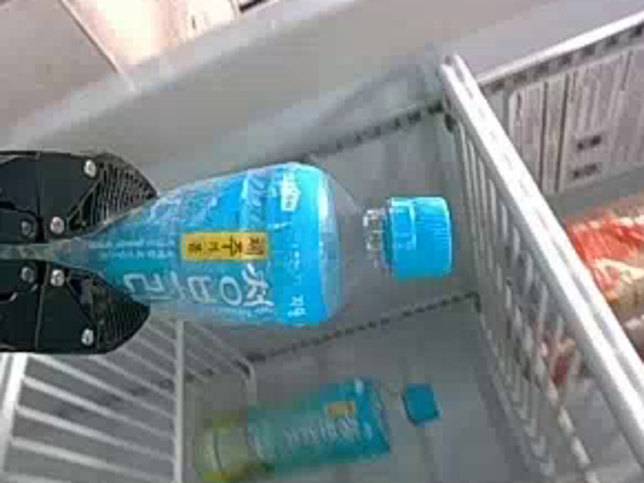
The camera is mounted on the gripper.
- distance from camera to the spot at [49, 453]: 26.5 centimeters
- shallower of the spot at [346, 450] and the spot at [403, 309]: The spot at [346, 450]
- measured depth of the spot at [251, 457]: 38.2 centimeters
- closer to camera (the spot at [52, 271] vs the spot at [310, 122]): The spot at [52, 271]
- sensor-to-spot at [538, 122] distance: 35.4 centimeters
- dist the spot at [538, 122] to the spot at [251, 457]: 33.7 centimeters
